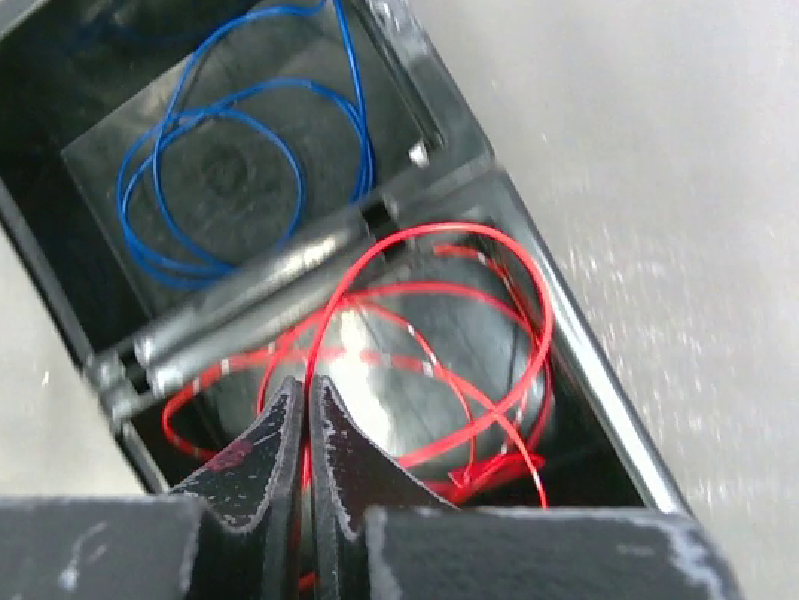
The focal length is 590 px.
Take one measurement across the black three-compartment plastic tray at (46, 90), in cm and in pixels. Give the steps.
Physical size ≈ 14.0 cm
Opposite edges: (91, 384), (496, 162)
Apparent size = √((496 - 91)² + (384 - 162)²) = 462 px
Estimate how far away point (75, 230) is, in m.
0.251
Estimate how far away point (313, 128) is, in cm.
23.9
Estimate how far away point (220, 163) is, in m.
0.250
